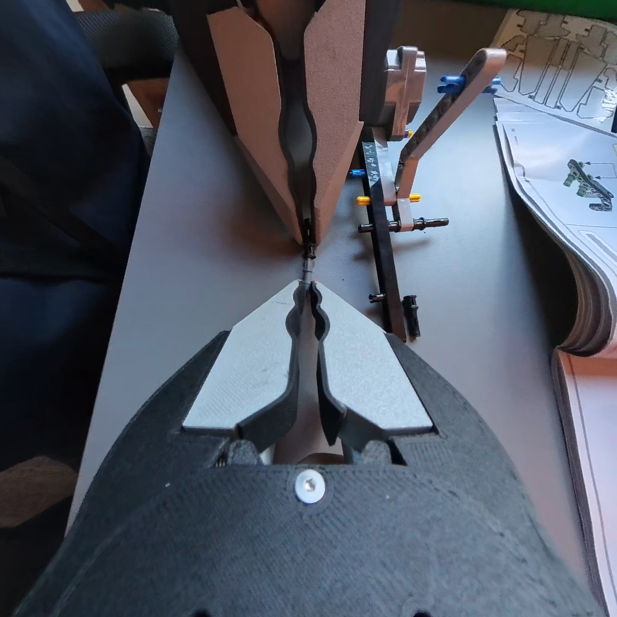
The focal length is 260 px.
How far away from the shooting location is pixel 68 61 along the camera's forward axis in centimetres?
15.8

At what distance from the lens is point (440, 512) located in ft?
0.152

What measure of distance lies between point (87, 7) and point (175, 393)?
1024 mm

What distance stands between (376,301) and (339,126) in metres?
0.091

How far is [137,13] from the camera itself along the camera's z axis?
0.988 ft

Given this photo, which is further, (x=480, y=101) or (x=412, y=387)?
(x=480, y=101)

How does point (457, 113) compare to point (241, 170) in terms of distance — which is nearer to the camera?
point (457, 113)

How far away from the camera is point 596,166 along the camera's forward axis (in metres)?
0.175

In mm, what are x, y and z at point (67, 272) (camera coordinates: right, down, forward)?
(-152, -23, 163)

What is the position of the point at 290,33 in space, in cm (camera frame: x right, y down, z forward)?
(-0.8, -13.2, 12.4)

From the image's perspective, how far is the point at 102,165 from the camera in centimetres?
17.9

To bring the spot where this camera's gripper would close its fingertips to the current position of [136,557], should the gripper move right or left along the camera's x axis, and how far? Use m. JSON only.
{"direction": "left", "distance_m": 0.027}

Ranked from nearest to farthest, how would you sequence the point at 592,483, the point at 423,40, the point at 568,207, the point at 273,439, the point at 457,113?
the point at 273,439, the point at 457,113, the point at 592,483, the point at 568,207, the point at 423,40

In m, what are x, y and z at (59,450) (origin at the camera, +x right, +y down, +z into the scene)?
(-0.221, 0.126, 0.230)

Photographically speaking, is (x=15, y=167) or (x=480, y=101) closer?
(x=15, y=167)

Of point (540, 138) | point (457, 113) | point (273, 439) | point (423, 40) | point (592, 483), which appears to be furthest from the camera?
point (423, 40)

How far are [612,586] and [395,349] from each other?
6.39 inches

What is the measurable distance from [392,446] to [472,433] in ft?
0.067

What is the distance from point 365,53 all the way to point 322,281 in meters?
0.103

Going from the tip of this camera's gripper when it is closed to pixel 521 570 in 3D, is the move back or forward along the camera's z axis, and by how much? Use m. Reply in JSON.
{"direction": "back", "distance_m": 0.113}

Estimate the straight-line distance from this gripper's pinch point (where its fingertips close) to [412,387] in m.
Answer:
0.091

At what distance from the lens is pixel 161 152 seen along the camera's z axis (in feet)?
0.583

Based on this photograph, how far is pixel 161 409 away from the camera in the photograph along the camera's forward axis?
0.223 ft

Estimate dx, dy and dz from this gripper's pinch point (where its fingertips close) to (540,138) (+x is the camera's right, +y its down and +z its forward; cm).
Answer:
(16.2, -10.5, 2.8)

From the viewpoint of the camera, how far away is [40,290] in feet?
0.493

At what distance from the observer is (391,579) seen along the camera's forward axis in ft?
0.129

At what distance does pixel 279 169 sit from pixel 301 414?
127 millimetres
